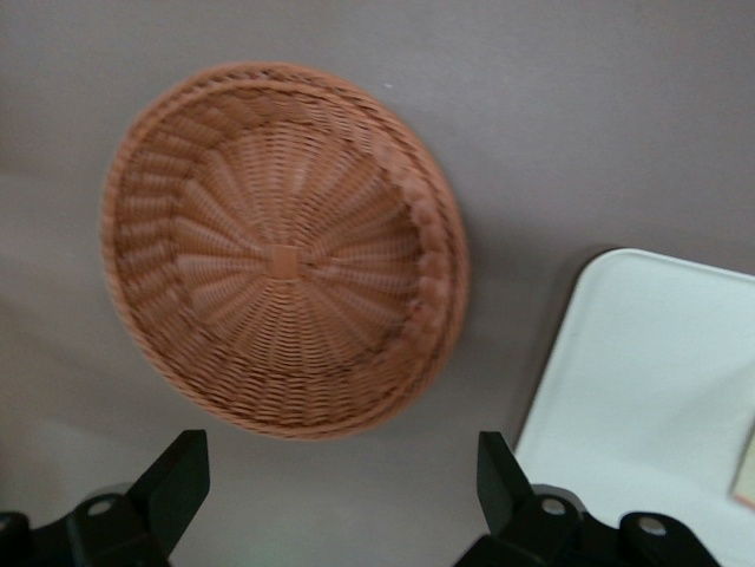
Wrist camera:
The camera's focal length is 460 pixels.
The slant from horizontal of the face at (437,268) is 62°.
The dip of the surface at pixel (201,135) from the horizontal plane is 55°.
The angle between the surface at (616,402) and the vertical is 90°.
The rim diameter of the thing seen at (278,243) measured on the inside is 27.4 cm.
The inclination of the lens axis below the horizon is 70°.
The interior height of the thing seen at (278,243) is 4.6 cm.
